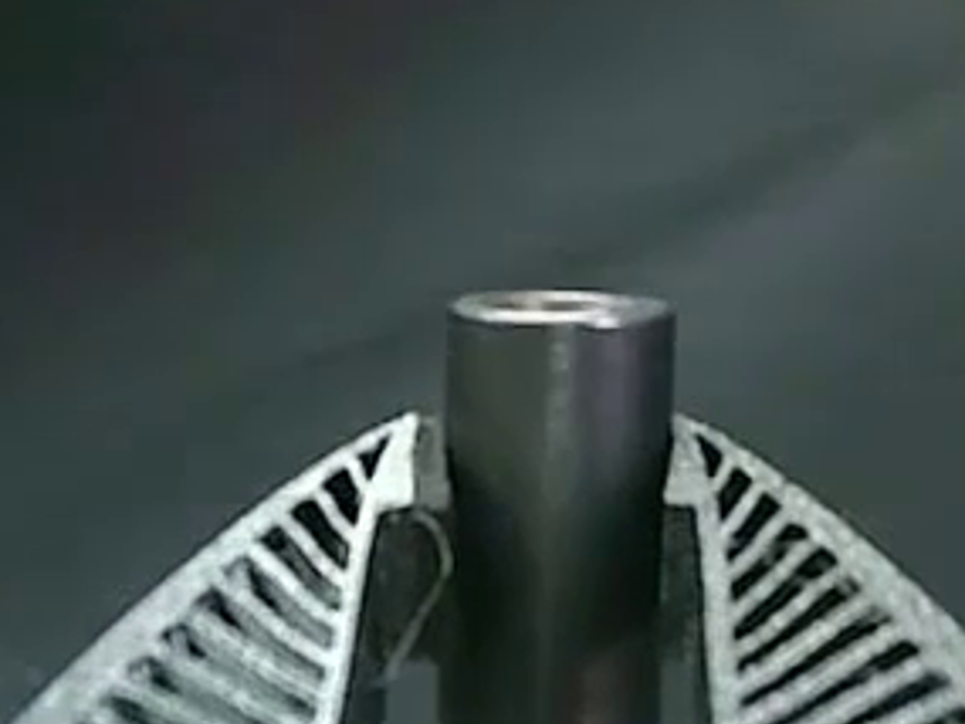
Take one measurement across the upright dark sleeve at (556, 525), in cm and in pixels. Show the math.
Real size: about 1.7 cm
Endpoints: (450, 520), (660, 531)
Size in pixels = sqrt((660 - 450)^2 + (531 - 520)^2) = 210 px
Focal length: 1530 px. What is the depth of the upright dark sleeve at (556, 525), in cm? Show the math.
Depth = focal length * real size / size in pixels = 1530 * 1.7 / 210 = 12.4 cm
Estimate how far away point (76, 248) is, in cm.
31.8
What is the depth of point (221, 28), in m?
0.37
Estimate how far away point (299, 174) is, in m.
0.34
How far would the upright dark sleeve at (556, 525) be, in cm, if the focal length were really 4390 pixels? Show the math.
Depth = focal length * real size / size in pixels = 4390 * 1.7 / 210 = 35.5 cm
